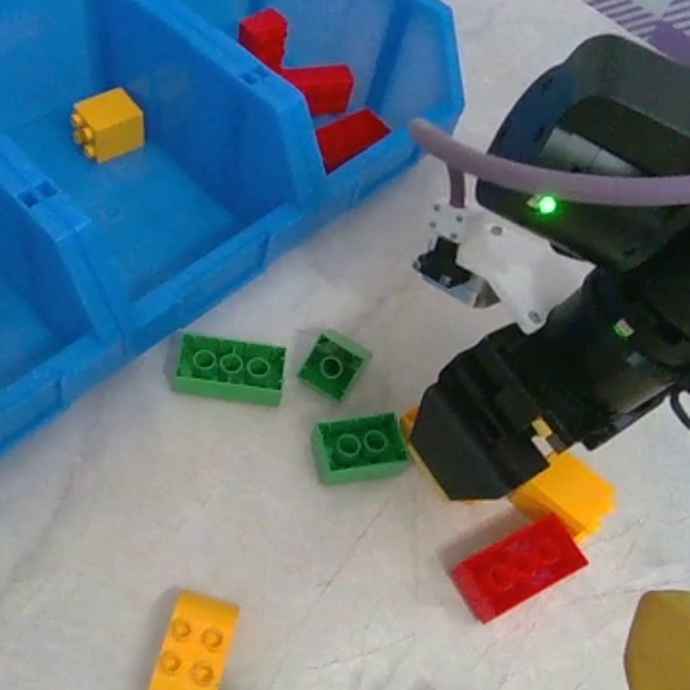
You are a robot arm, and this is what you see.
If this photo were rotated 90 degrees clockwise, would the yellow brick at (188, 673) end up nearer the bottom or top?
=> Top.
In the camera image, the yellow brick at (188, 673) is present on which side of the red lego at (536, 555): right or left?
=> Left.
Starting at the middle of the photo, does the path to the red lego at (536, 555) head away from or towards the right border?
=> Towards.
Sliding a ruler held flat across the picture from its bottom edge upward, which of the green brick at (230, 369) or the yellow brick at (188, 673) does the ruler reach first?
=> The yellow brick.
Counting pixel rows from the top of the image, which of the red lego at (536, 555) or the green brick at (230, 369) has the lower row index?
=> The green brick.
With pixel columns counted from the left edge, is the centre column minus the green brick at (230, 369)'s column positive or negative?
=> Positive.
